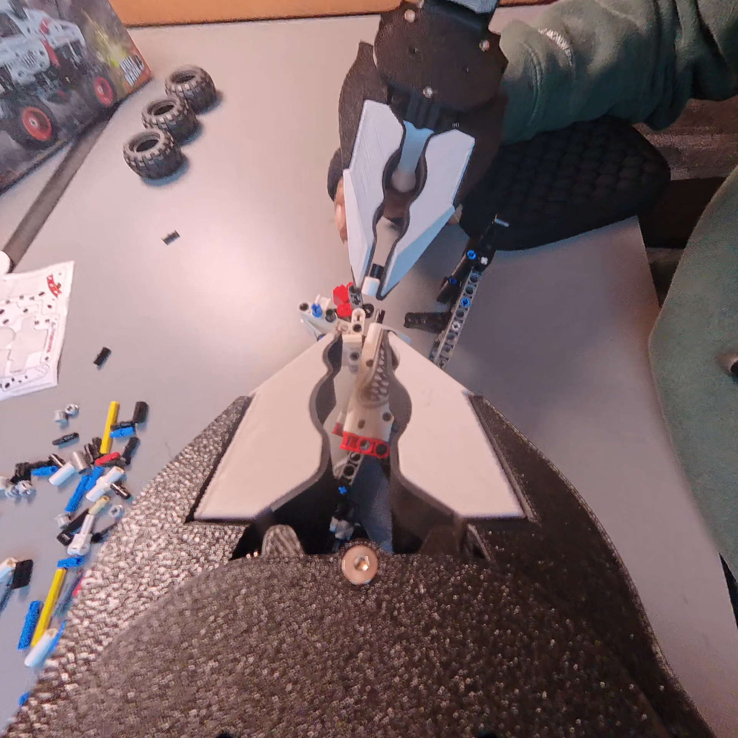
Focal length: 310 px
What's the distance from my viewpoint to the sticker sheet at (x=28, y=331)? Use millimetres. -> around 274 mm
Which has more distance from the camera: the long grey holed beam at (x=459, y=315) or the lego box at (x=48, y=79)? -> the lego box
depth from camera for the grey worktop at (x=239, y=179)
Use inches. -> around 13.0 in
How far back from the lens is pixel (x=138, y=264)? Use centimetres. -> around 29.7 cm
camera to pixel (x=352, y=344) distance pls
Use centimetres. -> around 15.6 cm
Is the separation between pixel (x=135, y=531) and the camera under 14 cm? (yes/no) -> yes
